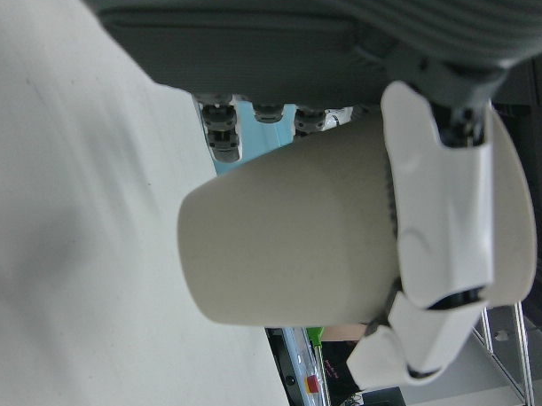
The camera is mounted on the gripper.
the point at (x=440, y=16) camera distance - 0.059 m.
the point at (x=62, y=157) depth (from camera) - 0.211 m.
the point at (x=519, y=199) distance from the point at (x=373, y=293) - 0.041 m.
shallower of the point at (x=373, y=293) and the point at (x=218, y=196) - The point at (x=373, y=293).
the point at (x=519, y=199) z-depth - 0.097 m.
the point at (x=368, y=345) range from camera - 0.108 m.
